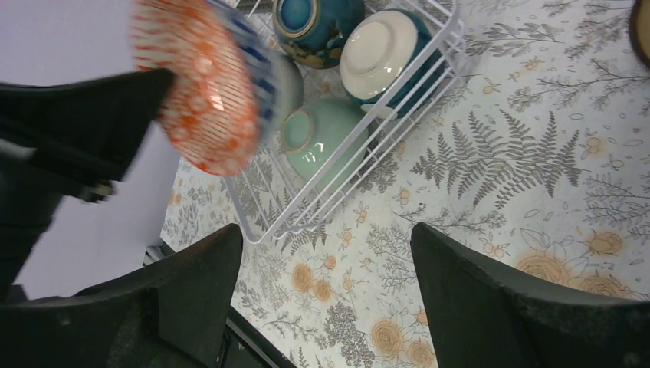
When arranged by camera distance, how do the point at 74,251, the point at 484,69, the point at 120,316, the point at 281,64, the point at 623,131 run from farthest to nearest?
the point at 74,251 → the point at 281,64 → the point at 484,69 → the point at 623,131 → the point at 120,316

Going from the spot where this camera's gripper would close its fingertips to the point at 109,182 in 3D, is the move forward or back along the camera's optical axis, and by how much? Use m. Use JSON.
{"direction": "forward", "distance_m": 0.072}

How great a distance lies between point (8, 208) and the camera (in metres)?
0.197

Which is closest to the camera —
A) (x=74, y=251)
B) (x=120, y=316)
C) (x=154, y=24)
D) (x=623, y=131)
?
(x=120, y=316)

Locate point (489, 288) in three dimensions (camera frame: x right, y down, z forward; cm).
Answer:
(3.8, 2.3, 7.7)

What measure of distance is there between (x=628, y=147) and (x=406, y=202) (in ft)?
0.647

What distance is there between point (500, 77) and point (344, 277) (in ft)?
0.941

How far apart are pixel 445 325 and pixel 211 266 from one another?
0.258 feet

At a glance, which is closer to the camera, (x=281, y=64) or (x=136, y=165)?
(x=281, y=64)

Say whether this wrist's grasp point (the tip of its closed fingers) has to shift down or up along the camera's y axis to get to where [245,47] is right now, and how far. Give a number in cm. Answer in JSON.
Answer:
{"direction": "up", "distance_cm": 9.0}

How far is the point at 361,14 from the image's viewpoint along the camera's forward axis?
39.7 cm

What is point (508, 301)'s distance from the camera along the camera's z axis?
6.9 cm

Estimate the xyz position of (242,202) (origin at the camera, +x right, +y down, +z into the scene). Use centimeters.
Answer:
(-15.0, 2.6, 58.1)

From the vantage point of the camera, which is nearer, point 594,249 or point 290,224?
point 594,249

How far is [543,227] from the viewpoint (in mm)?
291

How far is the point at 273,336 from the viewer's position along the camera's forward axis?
489 mm

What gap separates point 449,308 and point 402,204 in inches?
11.25

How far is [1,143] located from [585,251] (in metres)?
0.410

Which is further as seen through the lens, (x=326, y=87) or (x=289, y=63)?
(x=326, y=87)

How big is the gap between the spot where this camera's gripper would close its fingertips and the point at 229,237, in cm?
4.3

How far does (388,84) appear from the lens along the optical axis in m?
0.325

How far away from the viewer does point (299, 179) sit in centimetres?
50.1

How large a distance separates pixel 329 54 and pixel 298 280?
306mm

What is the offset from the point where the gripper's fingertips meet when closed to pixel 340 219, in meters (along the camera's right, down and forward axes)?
(0.017, 0.024, 0.289)

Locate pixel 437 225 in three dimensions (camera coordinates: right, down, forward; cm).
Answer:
(11.6, 4.0, 35.3)

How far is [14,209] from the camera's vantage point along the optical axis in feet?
0.653

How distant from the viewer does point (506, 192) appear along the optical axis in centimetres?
31.4
